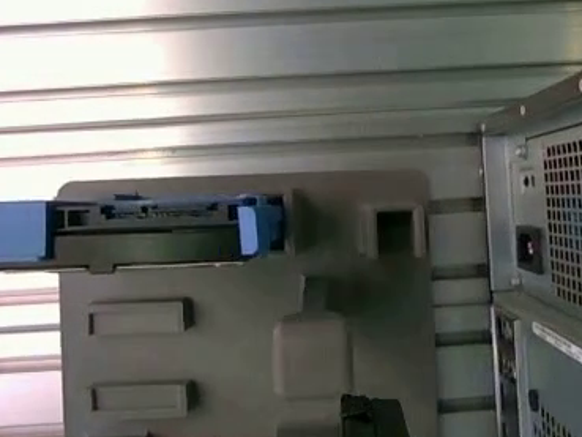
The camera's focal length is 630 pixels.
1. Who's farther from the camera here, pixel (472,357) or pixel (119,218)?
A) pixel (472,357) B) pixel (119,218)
A)
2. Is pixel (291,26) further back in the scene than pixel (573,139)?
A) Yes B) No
A)
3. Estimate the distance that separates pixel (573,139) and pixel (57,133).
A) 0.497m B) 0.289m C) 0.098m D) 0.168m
B)
